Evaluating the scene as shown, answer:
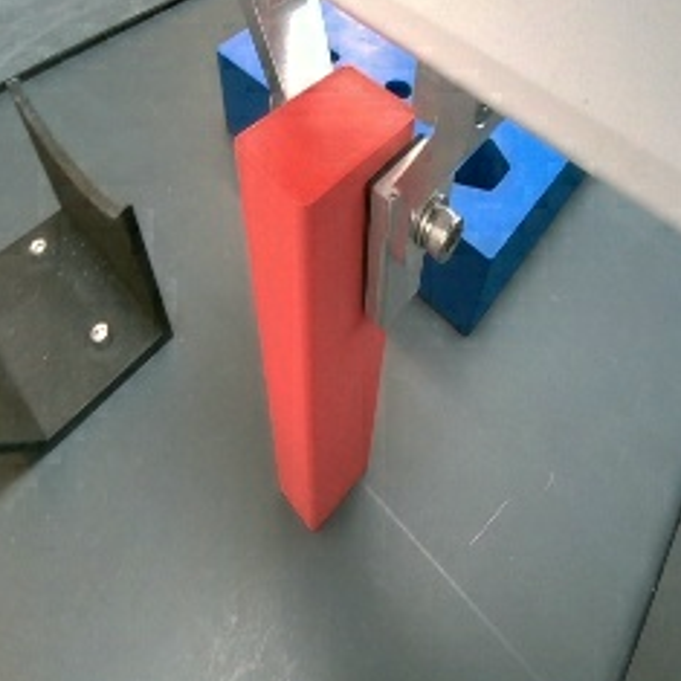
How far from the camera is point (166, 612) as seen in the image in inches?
7.75

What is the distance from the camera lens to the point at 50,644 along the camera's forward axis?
0.189 metres

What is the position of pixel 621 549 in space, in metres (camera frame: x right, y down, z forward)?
(0.134, 0.075, 0.216)

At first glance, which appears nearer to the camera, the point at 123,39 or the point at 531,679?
the point at 531,679

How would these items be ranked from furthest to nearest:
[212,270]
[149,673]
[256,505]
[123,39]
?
[123,39] > [212,270] > [256,505] > [149,673]

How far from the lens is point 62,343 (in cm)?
25.3

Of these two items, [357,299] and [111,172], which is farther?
[111,172]

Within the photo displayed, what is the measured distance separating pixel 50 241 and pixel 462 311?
10.36 inches

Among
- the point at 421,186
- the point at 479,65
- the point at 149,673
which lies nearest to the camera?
the point at 479,65

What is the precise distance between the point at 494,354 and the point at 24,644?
256mm

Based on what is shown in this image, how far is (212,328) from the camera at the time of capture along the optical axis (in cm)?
27.0

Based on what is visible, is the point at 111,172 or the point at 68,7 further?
the point at 68,7

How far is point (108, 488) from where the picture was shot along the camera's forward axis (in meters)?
0.222

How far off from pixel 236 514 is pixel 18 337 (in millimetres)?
153

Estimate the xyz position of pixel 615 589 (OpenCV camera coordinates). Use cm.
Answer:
(12.7, 8.6, 20.8)

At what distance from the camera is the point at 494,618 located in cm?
20.1

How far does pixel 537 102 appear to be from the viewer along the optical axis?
0.068 m

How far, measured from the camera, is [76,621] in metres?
0.194

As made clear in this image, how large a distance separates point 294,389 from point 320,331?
2.6 cm

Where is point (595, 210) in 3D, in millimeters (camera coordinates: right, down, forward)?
(184, -70, 328)

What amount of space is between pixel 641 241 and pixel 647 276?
25 mm

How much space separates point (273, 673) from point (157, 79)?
0.368m

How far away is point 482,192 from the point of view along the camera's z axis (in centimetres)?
25.5
